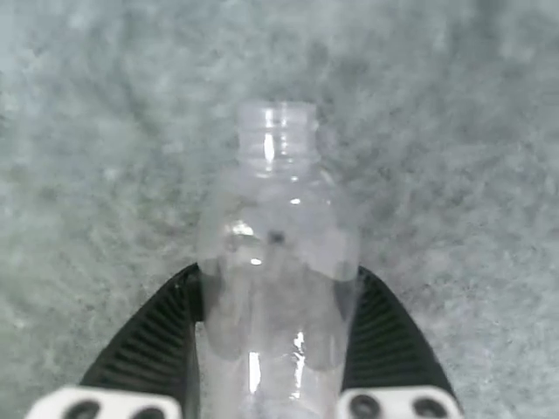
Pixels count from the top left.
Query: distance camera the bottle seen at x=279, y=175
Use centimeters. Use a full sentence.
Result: The bottle seen at x=279, y=175 is at a depth of 11.0 centimeters.
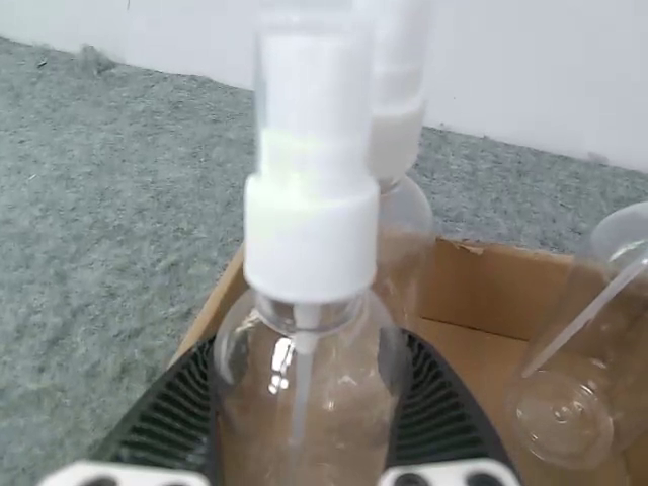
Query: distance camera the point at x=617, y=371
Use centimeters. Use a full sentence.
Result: The point at x=617, y=371 is at a depth of 16.8 centimeters.
